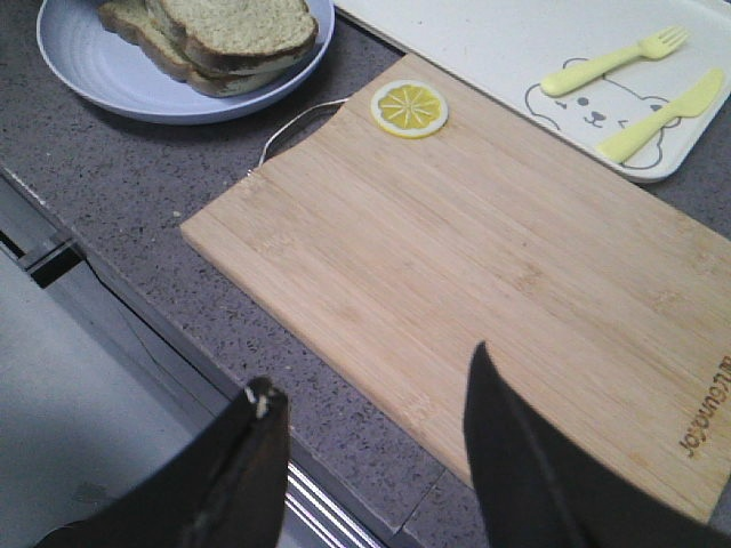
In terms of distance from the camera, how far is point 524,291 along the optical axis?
1.137 ft

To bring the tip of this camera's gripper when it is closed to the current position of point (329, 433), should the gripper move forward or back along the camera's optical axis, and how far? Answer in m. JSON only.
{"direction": "forward", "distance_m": 0.194}

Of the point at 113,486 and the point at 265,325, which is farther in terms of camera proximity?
the point at 113,486

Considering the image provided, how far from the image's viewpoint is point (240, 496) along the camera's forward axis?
0.073m

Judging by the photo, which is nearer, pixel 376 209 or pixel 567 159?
pixel 376 209

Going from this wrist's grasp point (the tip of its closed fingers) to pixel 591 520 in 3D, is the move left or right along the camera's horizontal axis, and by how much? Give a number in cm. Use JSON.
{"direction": "right", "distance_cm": 2.3}

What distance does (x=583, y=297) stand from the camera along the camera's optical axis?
347 mm

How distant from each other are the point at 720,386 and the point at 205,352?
29.5 centimetres

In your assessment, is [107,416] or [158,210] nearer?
[158,210]

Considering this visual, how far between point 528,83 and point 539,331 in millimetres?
236

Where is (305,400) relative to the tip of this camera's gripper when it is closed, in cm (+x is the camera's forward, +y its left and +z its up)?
(20.3, 3.5, -4.7)

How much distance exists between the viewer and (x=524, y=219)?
37.7 cm

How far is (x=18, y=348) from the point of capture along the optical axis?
1.167 metres

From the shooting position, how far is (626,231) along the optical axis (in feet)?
1.234

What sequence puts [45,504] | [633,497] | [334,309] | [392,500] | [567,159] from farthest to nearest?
1. [45,504]
2. [567,159]
3. [334,309]
4. [392,500]
5. [633,497]

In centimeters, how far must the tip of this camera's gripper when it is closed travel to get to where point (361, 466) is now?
20.2

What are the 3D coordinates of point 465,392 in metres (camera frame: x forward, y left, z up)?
(0.100, -0.018, -0.023)

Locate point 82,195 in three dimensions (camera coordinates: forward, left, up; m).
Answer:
(0.384, 0.189, 0.044)

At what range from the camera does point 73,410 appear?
1111 millimetres

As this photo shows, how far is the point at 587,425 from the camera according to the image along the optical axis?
0.994 ft

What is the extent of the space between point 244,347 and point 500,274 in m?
0.163

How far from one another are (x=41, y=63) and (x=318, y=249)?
0.948ft

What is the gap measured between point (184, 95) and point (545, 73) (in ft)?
0.971

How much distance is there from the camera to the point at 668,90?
0.475 m

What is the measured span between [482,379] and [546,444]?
26 mm

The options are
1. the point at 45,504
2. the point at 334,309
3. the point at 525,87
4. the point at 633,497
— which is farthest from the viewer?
the point at 45,504

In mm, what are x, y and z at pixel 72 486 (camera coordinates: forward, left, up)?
(1044, 532, -416)
